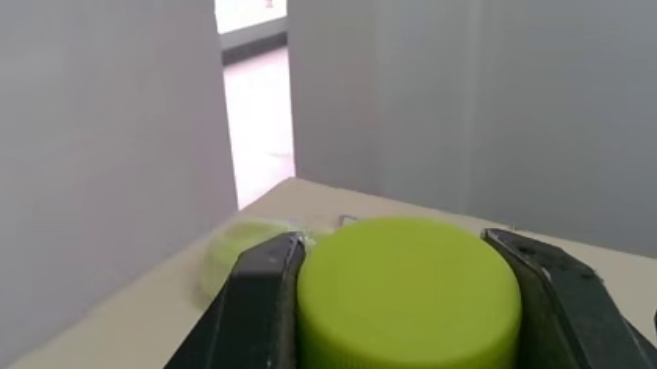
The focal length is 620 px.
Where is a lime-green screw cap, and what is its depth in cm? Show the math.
Pixel: (409, 302)
Opposite edges: (301, 338), (516, 338)
Size in pixels = 516 - 301 = 215 px
Actual size ≈ 2.7 cm
Depth = focal length · actual size / size in pixels = 620 · 2.7 / 215 = 7.8 cm
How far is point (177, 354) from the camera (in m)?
0.07
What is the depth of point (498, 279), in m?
0.08
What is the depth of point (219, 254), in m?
0.75
